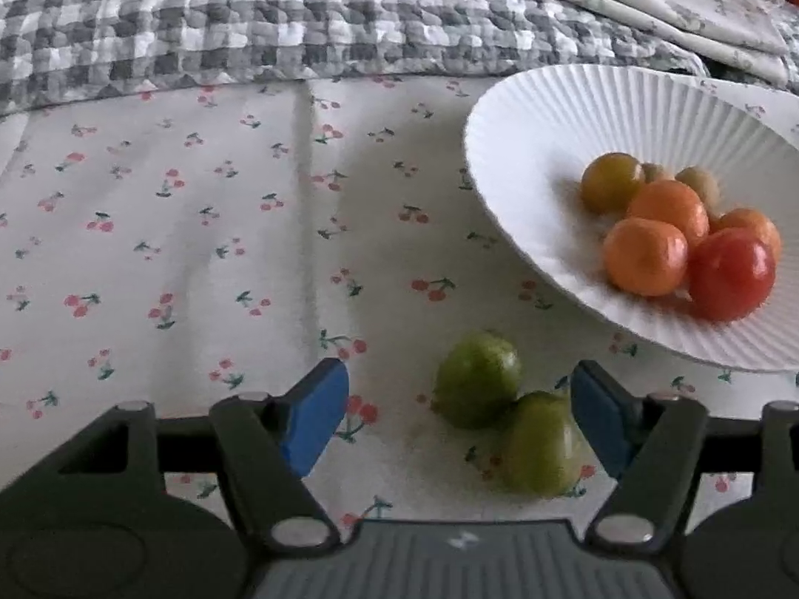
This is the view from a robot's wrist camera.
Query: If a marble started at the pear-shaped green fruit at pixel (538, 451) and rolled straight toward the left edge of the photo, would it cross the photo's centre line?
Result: yes
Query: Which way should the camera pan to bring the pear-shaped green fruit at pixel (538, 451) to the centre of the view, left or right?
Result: right
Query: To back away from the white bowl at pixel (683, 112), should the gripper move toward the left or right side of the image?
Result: left
